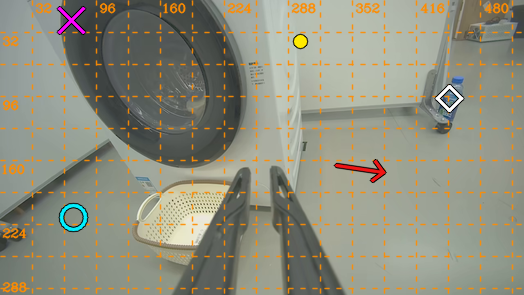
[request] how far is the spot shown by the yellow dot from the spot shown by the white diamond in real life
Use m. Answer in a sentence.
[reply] The straight-line distance between the spot shown by the white diamond and the spot shown by the yellow dot is 0.707m.
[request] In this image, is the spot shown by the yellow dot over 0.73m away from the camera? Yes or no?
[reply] Yes.
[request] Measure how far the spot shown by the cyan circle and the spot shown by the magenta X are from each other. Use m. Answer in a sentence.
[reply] The distance from the spot shown by the cyan circle to the spot shown by the magenta X is 0.815m.
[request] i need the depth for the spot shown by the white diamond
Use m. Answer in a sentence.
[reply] By my estimate, the spot shown by the white diamond is 0.861m from the camera.
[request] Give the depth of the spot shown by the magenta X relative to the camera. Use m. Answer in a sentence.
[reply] From the viewpoint of this photo, the spot shown by the magenta X is 0.433m away.
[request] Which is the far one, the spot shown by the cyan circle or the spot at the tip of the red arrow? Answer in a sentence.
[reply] Given the spot shown by the cyan circle and the spot at the tip of the red arrow, the farther one from the lens is the spot shown by the cyan circle.
